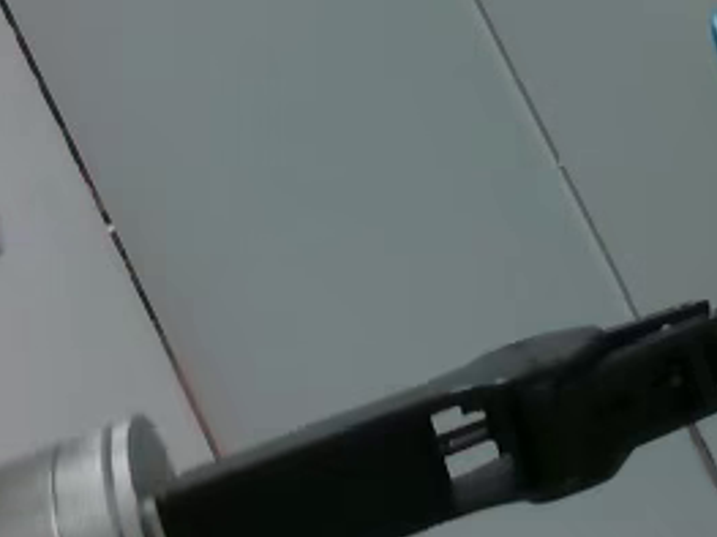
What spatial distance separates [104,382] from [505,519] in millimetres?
295

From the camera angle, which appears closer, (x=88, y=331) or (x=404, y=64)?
(x=404, y=64)

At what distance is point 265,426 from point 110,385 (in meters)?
0.103

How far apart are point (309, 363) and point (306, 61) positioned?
0.592 feet

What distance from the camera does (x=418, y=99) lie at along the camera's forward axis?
0.769 m

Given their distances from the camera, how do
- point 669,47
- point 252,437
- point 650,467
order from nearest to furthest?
1. point 669,47
2. point 650,467
3. point 252,437

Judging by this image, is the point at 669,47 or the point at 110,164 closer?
the point at 669,47

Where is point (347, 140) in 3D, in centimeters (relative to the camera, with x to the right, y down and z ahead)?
(-0.6, -6.4, 82.5)

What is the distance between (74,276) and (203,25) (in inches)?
8.15

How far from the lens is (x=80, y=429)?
3.290 ft

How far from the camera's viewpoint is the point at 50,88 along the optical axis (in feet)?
3.445

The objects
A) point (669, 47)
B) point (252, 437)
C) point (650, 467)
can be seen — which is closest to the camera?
point (669, 47)

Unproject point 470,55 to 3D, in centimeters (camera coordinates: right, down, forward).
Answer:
(4.9, -9.4, 73.1)

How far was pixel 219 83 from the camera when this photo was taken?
2.948 ft

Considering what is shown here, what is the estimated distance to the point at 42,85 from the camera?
105.1cm

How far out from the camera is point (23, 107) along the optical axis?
1.041m

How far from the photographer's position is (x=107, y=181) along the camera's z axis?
1.031 m

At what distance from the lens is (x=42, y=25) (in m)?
1.032

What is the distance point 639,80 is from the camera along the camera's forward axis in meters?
0.654

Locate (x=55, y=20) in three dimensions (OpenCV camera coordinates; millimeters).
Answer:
(-180, -150, 1016)

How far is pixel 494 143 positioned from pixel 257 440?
320mm

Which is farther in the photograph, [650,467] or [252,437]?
[252,437]

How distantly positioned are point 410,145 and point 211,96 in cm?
16.5
